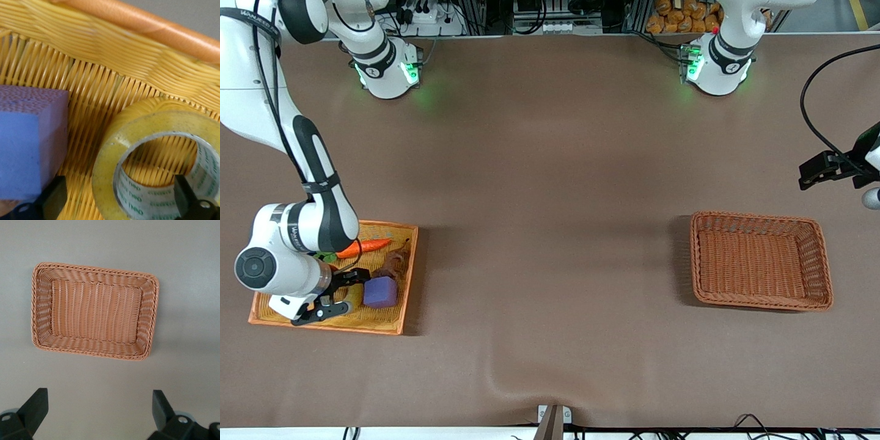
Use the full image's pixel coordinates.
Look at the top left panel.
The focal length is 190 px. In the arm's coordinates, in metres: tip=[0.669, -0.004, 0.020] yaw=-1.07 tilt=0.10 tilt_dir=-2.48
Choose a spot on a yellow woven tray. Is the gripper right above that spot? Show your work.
Yellow woven tray: at (180, 38)
Where the gripper would land: (120, 178)
Gap right in the picture ≈ 0.034 m
Gap up in the picture ≈ 0.109 m
Picture right, in the arm's axes = (cos(yaw), sin(yaw)) = (cos(-1.07), sin(-1.07)) = (0.480, -0.877)
Picture up, in the arm's axes = (-sin(yaw), cos(yaw)) = (0.877, 0.480)
Move = gap right · picture right + gap up · picture up = 0.034 · (0.480, -0.877) + 0.109 · (0.877, 0.480) = (0.112, 0.023) m
Target = tip + move = (0.669, -0.004) + (0.112, 0.023) = (0.781, 0.019) m
Length of the move = √(0.112² + 0.023²) = 0.114 m
Lined up (within 0.02 m)? 0.114 ≥ 0.02, so no
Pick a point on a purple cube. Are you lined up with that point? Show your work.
Purple cube: at (19, 138)
Where the gripper would land: (120, 178)
Gap right in the picture ≈ -0.055 m
Gap up in the picture ≈ 0.055 m
Picture right, in the arm's axes = (cos(yaw), sin(yaw)) = (cos(-1.07), sin(-1.07)) = (0.480, -0.877)
Picture up, in the arm's axes = (-sin(yaw), cos(yaw)) = (0.877, 0.480)
Move = gap right · picture right + gap up · picture up = -0.055 · (0.480, -0.877) + 0.055 · (0.877, 0.480) = (0.022, 0.075) m
Target = tip + move = (0.669, -0.004) + (0.022, 0.075) = (0.691, 0.071) m
Length of the move = √(0.022² + 0.075²) = 0.078 m
Lined up (within 0.02 m)? 0.078 ≥ 0.02, so no
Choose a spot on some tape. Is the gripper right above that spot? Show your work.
Tape: at (170, 122)
Where the gripper would land: (120, 178)
Gap right in the picture ≈ 0.035 m
Gap up in the picture ≈ 0.060 m
Picture right, in the arm's axes = (cos(yaw), sin(yaw)) = (cos(-1.07), sin(-1.07)) = (0.480, -0.877)
Picture up, in the arm's axes = (-sin(yaw), cos(yaw)) = (0.877, 0.480)
Move = gap right · picture right + gap up · picture up = 0.035 · (0.480, -0.877) + 0.060 · (0.877, 0.480) = (0.069, -0.002) m
Target = tip + move = (0.669, -0.004) + (0.069, -0.002) = (0.738, -0.006) m
Length of the move = √(0.069² + (-0.002)²) = 0.069 m
Lined up (within 0.02 m)? 0.069 ≥ 0.02, so no
